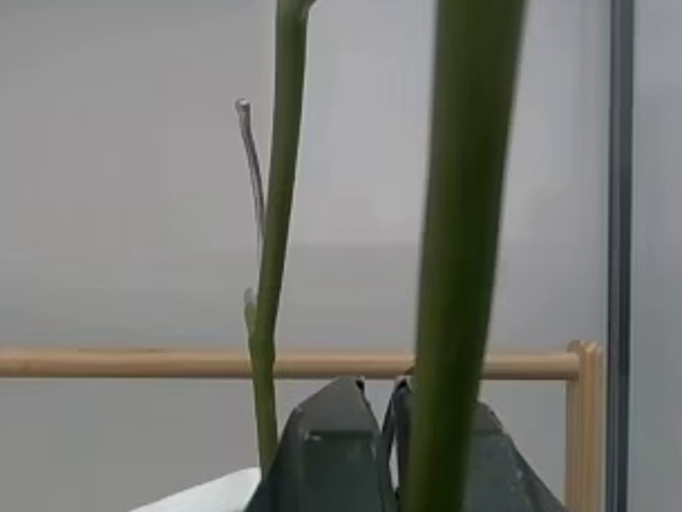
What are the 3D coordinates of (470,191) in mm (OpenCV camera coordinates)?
(9, -4, 60)

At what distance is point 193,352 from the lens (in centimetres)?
76.8

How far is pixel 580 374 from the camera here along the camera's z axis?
0.81 meters

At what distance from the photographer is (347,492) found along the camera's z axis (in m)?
0.07

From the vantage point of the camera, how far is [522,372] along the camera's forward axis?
2.688ft

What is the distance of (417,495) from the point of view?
64mm

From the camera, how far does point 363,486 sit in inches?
2.81

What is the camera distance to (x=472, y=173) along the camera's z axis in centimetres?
6.0

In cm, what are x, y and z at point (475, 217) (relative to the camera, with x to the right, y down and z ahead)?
(0.9, -0.2, 5.9)

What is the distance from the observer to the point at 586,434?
79.9cm

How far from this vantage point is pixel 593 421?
2.631 feet
